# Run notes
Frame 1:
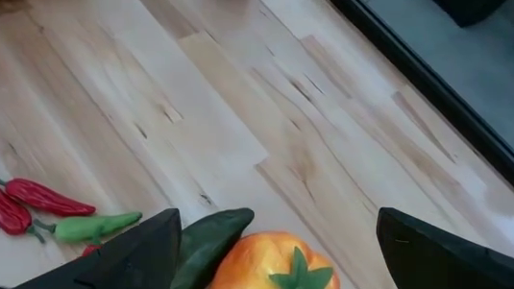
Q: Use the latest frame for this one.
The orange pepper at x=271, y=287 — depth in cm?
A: ~17.3 cm
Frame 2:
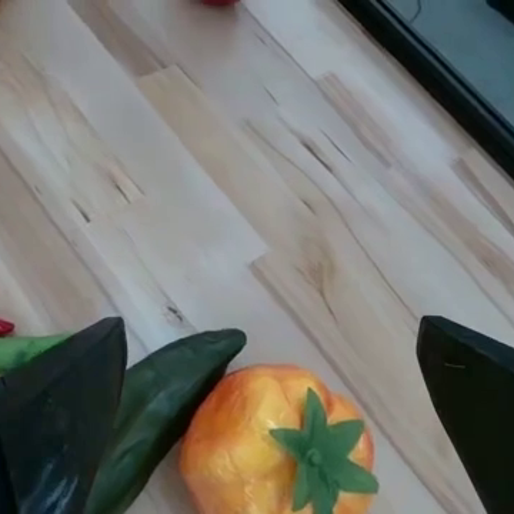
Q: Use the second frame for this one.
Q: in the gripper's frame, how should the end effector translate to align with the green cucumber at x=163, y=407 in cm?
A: left: 4.2 cm, down: 7.8 cm
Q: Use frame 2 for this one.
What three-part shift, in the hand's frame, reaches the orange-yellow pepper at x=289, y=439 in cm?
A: right: 1.0 cm, down: 6.8 cm, forward: 4.3 cm
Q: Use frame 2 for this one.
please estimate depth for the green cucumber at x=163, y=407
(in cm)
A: ~20.5 cm
